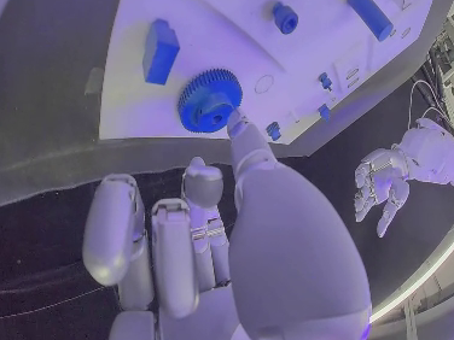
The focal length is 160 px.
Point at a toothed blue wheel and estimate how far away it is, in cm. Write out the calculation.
Position in the image: (205, 105)
Edge pixels: (189, 129), (230, 71)
Apparent size = √((230 - 189)² + (129 - 71)²) = 71 px
Physical size ≈ 5.5 cm
Distance from the camera = focal length × physical size / apparent size = 160 × 5.5 / 71 = 12.4 cm
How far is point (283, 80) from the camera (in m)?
0.168
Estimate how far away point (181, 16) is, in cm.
6.9
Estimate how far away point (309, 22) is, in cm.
9.6
